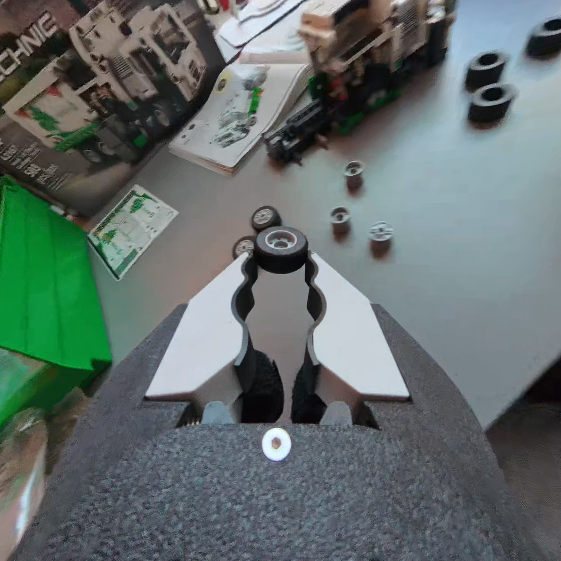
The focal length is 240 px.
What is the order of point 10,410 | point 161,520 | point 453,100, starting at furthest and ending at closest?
1. point 453,100
2. point 10,410
3. point 161,520

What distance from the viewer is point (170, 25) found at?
33.6 cm

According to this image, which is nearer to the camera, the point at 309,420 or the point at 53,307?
the point at 309,420

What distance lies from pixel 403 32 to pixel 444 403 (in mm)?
312

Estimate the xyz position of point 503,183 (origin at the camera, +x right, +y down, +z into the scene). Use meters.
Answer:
(0.165, -0.072, 0.174)

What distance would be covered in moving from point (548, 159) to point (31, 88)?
0.53 metres

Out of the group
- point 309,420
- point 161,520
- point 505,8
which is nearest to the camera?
point 161,520

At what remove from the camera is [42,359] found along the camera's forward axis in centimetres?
18.3

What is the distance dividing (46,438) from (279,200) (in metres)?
0.29

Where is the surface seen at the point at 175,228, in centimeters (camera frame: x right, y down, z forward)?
(-12.9, -6.3, 28.9)

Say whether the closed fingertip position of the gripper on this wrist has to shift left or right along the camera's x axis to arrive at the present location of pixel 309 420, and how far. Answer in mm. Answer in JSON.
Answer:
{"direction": "right", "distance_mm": 19}

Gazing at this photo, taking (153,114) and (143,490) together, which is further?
(153,114)

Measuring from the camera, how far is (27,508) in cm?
16.0

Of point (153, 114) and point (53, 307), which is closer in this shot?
point (53, 307)

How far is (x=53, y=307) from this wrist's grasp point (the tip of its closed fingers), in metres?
0.24

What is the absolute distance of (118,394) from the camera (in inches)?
2.46

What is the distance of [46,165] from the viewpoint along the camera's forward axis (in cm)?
32.6

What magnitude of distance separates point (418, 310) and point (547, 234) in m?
0.09

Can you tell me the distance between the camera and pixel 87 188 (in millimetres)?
371

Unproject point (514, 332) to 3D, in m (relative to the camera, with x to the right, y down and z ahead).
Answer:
(0.138, 0.030, 0.139)

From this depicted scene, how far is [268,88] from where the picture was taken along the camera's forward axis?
1.026 feet

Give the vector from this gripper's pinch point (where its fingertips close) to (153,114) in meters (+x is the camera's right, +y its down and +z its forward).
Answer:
(-0.203, -0.251, 0.223)

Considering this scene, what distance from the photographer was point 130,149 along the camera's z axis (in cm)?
38.0

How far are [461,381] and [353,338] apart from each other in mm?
109

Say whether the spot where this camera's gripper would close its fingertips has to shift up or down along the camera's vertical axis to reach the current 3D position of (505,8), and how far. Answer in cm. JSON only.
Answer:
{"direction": "up", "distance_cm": 26.4}

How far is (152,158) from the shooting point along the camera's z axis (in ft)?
1.24

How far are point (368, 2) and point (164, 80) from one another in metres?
0.31
